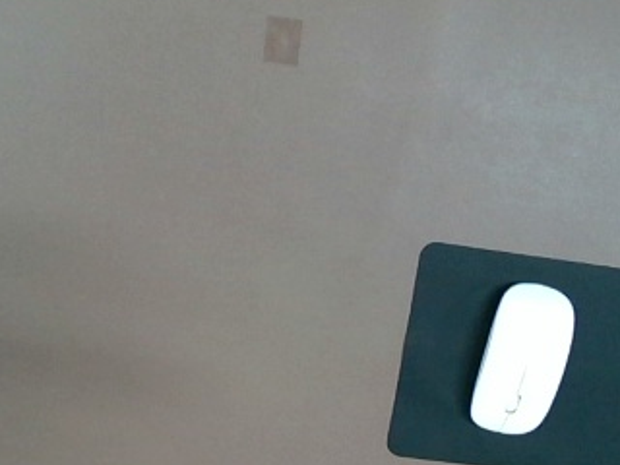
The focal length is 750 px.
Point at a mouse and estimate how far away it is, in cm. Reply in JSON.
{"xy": [524, 361], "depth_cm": 53.2}
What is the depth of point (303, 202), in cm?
52.8
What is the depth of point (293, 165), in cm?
52.3
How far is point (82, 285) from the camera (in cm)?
53.8
